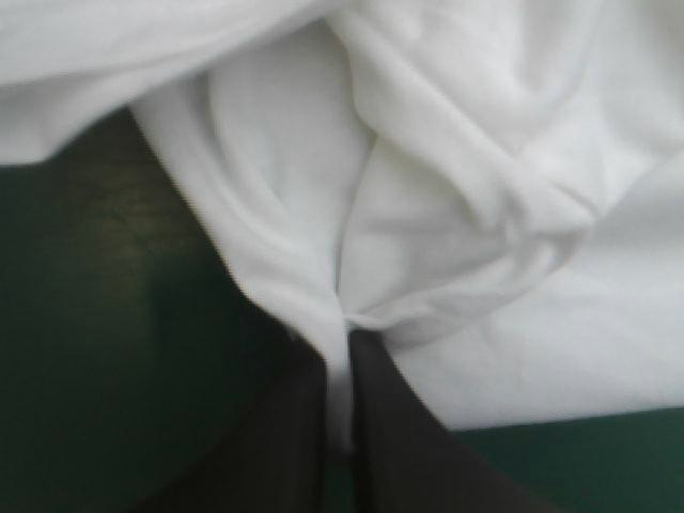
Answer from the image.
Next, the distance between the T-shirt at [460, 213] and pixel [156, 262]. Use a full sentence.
The T-shirt at [460, 213] and pixel [156, 262] sit about 6.3 centimeters from each other.
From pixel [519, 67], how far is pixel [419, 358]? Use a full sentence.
The vector from pixel [519, 67] to pixel [419, 358] has a length of 6.4 centimeters.
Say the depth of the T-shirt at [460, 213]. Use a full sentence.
The z-distance from the camera to the T-shirt at [460, 213] is 10.3 centimeters.
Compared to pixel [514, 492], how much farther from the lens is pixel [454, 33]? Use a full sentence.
Behind pixel [514, 492], at a greater camera distance, sits pixel [454, 33], by 3.4 centimeters.
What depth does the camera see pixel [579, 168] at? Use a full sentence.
As far as I can tell, pixel [579, 168] is 10.0 centimeters from the camera.
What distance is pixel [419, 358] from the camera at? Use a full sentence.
The distance between the lens and pixel [419, 358] is 11.8 centimeters.
